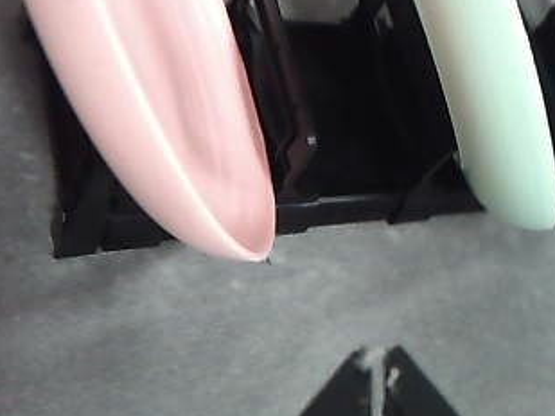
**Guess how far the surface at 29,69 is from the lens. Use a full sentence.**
In camera coordinates, the surface at 29,69 has a depth of 37.8 centimeters.

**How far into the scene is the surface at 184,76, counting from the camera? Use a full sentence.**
The picture puts the surface at 184,76 at a depth of 34.6 centimeters.

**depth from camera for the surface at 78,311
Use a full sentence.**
The surface at 78,311 sits 33.9 centimeters from the camera.

